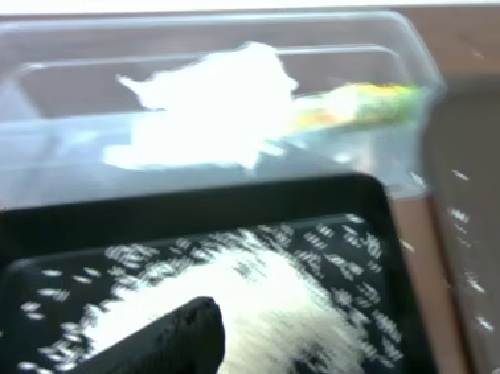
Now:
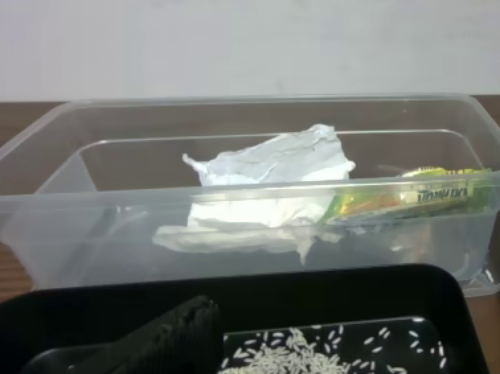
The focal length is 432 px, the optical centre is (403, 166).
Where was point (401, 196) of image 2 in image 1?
[337, 113]
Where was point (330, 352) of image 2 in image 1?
[278, 248]
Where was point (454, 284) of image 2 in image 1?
[381, 189]
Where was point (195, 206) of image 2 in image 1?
[139, 127]
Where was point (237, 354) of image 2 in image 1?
[197, 254]
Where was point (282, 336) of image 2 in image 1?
[235, 238]
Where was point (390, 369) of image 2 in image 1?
[330, 259]
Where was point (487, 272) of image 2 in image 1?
[414, 176]
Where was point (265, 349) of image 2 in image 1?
[221, 249]
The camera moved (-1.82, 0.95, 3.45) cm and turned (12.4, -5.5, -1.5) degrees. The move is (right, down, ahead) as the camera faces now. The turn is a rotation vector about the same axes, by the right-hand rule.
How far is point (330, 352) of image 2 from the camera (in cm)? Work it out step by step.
In image 1: (278, 248)
Lens distortion: small
Without the rotation = (278, 248) rotated by (-12.4, 5.5, 1.5) degrees = (312, 344)
Shift in x = 312 - 330 = -18 px
Pixels from centre = 312 - 403 = -91 px
Depth = (focal length * move right - pixels from centre * move ahead) / shift = (432 * (-1.82) - (-91) * 3.45) / (-18) = (-786.24 - (-313.95)) / (-18) = -472.29 / (-18) = 26.2 cm
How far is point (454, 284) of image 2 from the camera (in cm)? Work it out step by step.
In image 1: (381, 189)
Lens distortion: small
Without the rotation = (381, 189) rotated by (-12.4, 5.5, 1.5) degrees = (421, 285)
Shift in x = 421 - 454 = -33 px
Pixels from centre = 421 - 403 = 18 px
Depth = (focal length * move right - pixels from centre * move ahead) / shift = (432 * (-1.82) - 18 * 3.45) / (-33) = (-786.24 - 62.1) / (-33) = -848.34 / (-33) = 25.7 cm
